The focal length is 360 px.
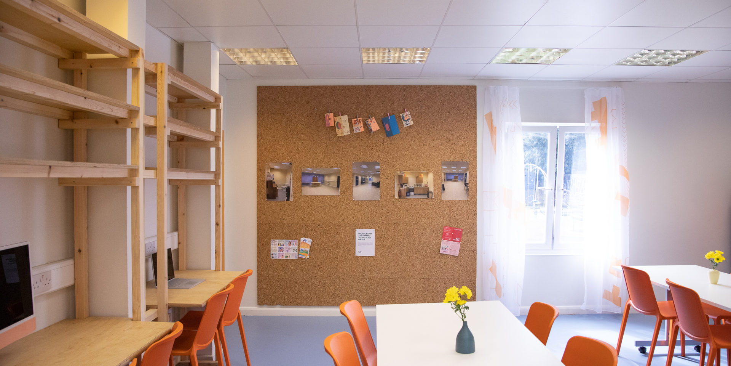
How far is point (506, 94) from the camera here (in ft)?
13.5

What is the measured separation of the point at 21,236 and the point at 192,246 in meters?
1.44

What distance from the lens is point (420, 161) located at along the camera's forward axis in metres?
4.16

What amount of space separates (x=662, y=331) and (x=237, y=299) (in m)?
4.16

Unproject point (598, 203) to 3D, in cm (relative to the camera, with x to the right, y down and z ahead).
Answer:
(266, 23, 415)

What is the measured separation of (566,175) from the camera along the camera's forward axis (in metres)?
4.36

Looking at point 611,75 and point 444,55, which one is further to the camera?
point 611,75

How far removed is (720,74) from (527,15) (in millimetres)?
3119

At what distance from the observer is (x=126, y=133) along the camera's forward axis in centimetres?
200

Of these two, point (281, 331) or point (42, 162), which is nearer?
point (42, 162)

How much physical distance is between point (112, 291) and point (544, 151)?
14.4 feet

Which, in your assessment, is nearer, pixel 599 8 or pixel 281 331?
pixel 599 8

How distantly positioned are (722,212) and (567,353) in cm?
409

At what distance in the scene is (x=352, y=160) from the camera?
414cm

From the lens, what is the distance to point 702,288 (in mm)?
2852

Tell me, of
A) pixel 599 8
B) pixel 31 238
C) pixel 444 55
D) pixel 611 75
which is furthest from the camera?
pixel 611 75

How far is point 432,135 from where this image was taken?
4156 mm

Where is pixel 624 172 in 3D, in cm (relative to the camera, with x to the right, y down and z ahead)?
(295, -12, 412)

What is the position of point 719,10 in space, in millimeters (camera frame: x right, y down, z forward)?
(2398, -1166, 2459)

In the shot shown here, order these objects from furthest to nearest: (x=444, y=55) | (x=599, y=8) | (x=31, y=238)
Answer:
(x=444, y=55), (x=599, y=8), (x=31, y=238)

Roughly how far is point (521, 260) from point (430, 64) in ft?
7.79

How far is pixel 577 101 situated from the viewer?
4.27m

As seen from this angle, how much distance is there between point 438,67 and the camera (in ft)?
12.3
